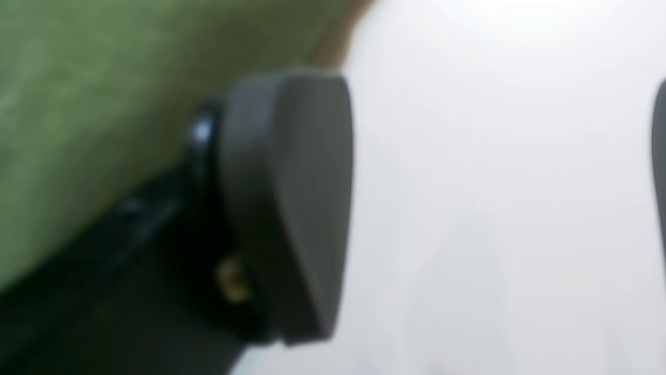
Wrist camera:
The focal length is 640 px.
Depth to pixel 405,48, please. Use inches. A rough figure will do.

7 inches.

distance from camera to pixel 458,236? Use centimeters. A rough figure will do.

17 centimeters.

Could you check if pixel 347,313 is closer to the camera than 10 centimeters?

No.

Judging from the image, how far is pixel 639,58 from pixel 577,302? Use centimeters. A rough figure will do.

7 centimeters.

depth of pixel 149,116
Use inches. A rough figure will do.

7 inches.

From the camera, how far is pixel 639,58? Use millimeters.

157 millimeters.

